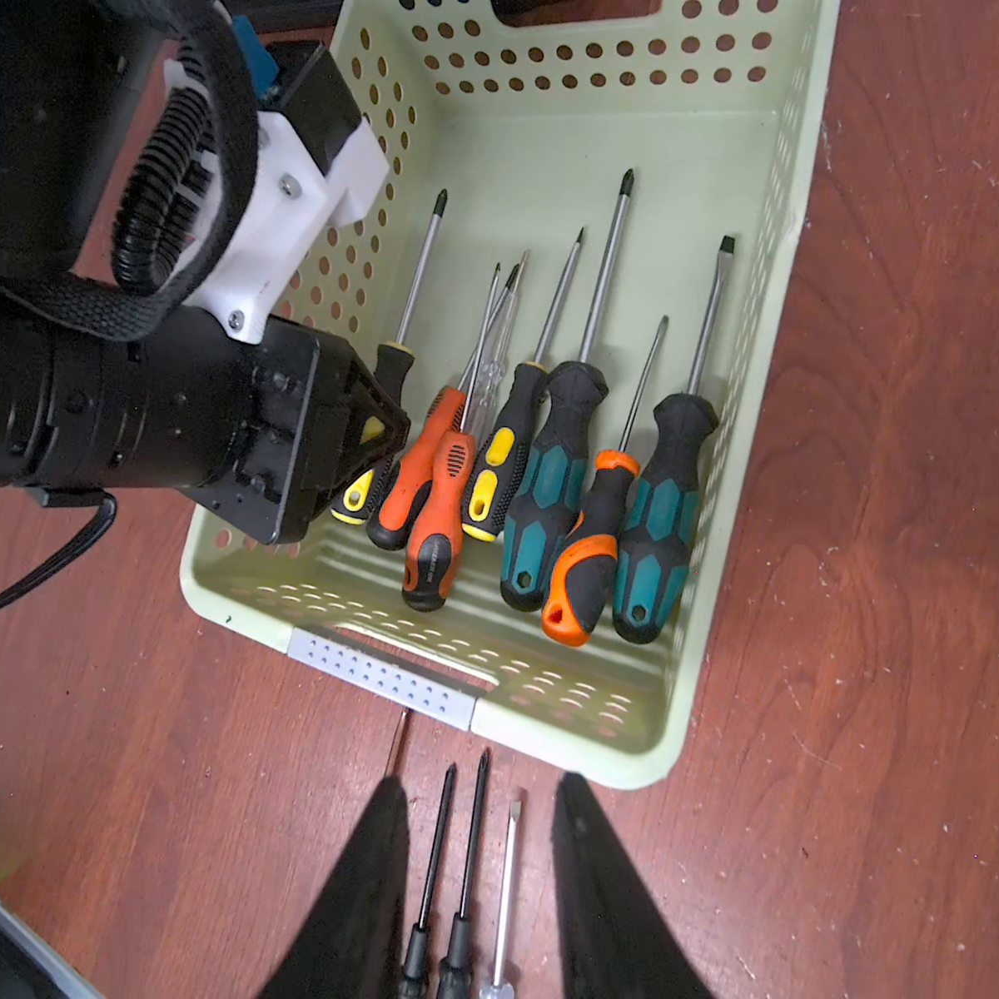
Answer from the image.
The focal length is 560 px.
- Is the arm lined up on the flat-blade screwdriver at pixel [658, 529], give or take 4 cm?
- no
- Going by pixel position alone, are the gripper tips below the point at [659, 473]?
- yes
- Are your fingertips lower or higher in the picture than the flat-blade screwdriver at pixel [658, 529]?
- lower
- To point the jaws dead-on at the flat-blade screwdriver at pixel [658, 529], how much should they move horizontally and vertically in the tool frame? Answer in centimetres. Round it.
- 7 cm right, 3 cm down
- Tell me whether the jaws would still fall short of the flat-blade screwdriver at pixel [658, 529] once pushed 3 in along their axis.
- yes
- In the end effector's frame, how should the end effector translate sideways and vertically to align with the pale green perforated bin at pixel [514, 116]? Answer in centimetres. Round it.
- 1 cm right, 13 cm up
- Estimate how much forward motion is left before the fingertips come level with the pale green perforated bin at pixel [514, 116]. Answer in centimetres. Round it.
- 31 cm
